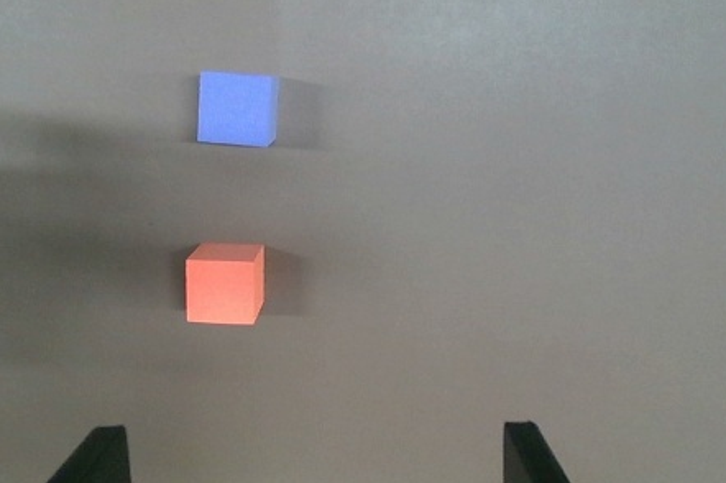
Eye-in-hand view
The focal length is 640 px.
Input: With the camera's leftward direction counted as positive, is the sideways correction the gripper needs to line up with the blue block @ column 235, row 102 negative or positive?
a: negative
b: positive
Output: b
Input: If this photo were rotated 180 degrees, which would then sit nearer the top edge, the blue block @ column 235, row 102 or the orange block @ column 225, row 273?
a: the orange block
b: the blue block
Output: a
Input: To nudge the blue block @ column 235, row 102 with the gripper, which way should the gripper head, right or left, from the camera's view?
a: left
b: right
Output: a
